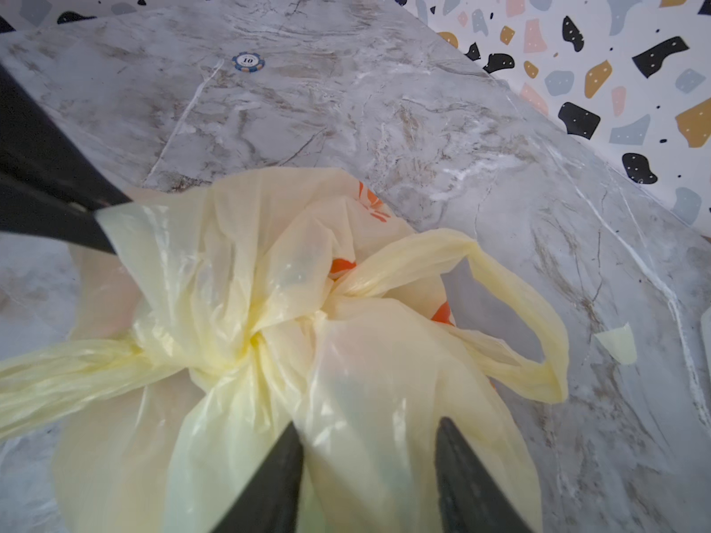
Length of the straight line joining the surface at (705, 54) and the surface at (400, 269)?
=> approx. 17.4in
Range to the surface at (456, 77)?
=> approx. 17.1in
What distance is the surface at (586, 59) from the camera at?
=> approx. 14.6in
Hey, which is nearer the camera, the surface at (685, 158) or the surface at (400, 269)?
=> the surface at (400, 269)
Give me the difference in range between the surface at (705, 54) and the surface at (241, 314), the first being farther.
=> approx. 7.7in
